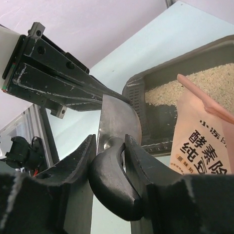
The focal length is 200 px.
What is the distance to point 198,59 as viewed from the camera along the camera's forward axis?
526mm

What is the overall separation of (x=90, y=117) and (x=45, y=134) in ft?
0.691

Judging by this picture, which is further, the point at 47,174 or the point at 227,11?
the point at 227,11

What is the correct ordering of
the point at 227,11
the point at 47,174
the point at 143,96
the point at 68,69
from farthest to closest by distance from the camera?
the point at 227,11, the point at 143,96, the point at 68,69, the point at 47,174

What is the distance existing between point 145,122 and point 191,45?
33.0 cm

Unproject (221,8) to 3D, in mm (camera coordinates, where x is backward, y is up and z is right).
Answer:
(-606, 334, 322)

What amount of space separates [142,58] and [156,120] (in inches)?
10.66

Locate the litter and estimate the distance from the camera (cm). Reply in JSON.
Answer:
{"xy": [215, 83], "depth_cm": 53.1}

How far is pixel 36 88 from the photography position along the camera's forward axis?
7.70 inches

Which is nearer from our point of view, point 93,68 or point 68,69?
point 68,69

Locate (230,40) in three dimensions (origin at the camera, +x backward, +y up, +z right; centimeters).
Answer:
(-45.4, 17.7, 26.2)

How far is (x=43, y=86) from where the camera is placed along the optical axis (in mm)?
198

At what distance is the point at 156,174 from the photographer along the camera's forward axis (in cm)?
7.6

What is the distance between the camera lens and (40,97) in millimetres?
225

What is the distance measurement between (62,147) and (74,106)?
1.529ft

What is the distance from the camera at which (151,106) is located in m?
0.592

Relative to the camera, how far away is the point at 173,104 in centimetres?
56.2

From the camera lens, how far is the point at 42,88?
0.651 feet
